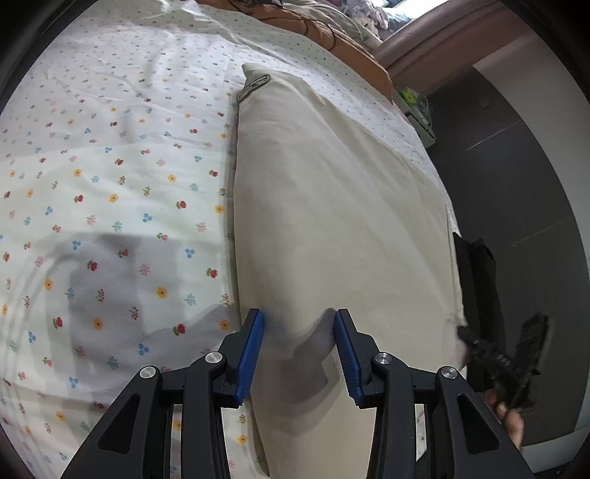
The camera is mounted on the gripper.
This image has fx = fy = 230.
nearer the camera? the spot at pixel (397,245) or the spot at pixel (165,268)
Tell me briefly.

The spot at pixel (165,268) is nearer the lens.

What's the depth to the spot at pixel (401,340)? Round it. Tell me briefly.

Maybe 0.16 m.

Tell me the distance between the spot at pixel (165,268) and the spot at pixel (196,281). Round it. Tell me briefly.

approx 0.02 m

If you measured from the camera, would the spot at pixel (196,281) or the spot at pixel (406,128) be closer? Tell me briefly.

The spot at pixel (196,281) is in front.

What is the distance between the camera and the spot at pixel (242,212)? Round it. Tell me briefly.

It's about 0.15 m away.

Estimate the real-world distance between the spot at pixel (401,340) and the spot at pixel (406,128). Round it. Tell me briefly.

About 0.72 m apart.

